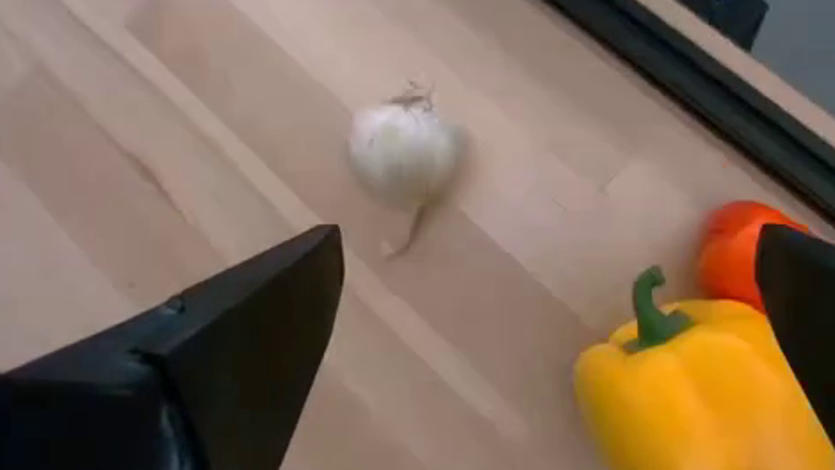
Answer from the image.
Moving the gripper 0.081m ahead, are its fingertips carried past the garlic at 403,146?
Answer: No
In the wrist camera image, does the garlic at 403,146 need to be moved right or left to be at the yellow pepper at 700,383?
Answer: Right
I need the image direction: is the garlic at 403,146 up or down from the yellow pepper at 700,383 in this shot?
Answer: Up
